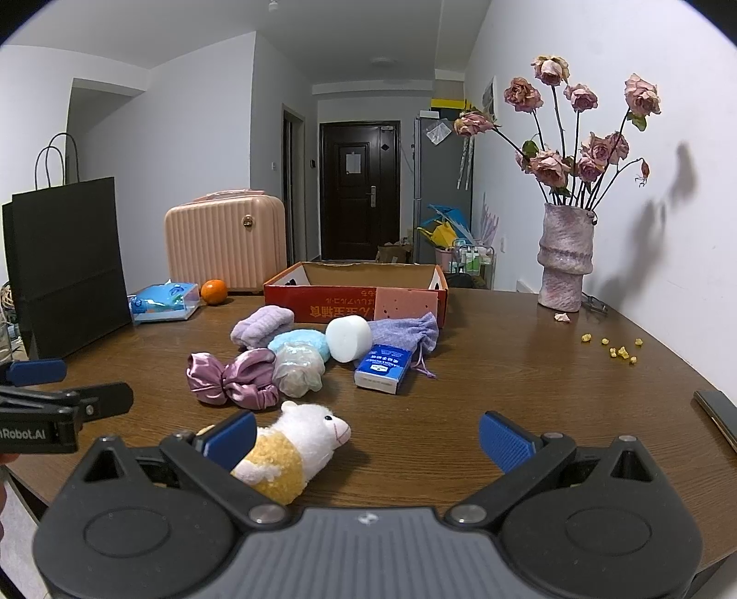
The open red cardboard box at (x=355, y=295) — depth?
I'd estimate 22.8 in.

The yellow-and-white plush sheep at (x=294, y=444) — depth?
I'd estimate 9.7 in.

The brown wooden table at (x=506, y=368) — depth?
I'd estimate 17.8 in.

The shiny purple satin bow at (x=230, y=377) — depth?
I'd estimate 13.9 in.

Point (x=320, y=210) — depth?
I'd estimate 191.0 in.

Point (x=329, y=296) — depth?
I'd estimate 23.0 in.

